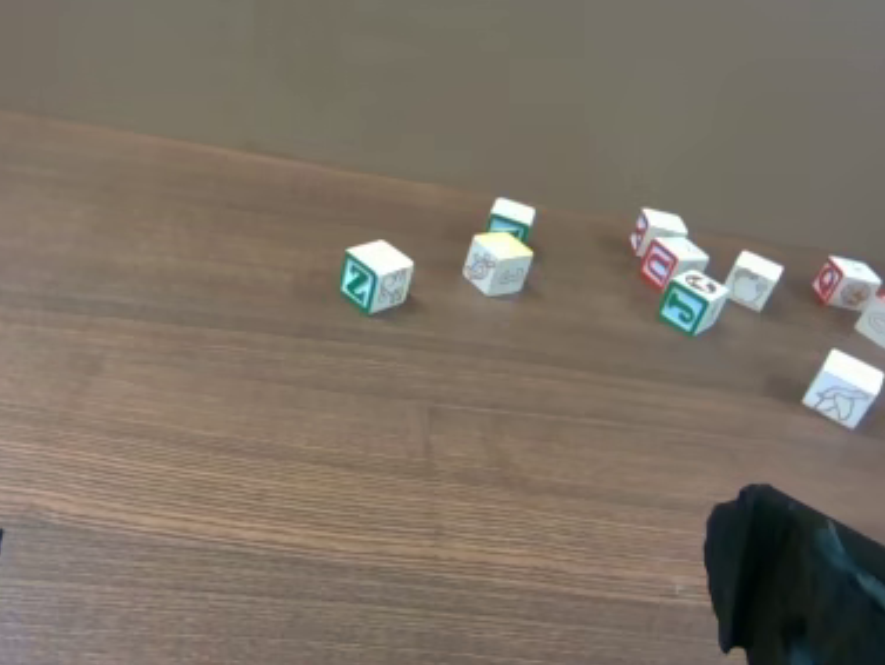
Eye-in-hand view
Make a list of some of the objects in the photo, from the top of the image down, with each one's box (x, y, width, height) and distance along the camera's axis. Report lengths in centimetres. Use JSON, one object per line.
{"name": "white cube block", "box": [486, 197, 49, 45], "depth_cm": 54.0}
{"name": "white cube block", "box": [629, 209, 59, 47], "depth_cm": 58.1}
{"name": "white cube block", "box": [462, 233, 71, 63], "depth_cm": 48.8}
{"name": "white cube block", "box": [641, 237, 68, 52], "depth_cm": 55.0}
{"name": "white cube block", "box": [340, 240, 73, 75], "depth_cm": 44.2}
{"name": "white cube block", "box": [725, 251, 59, 62], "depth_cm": 54.8}
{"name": "white cube block", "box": [812, 256, 71, 54], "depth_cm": 57.9}
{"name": "white cube block", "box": [660, 270, 70, 66], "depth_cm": 49.9}
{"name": "white cube block", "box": [803, 350, 82, 78], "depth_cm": 44.2}

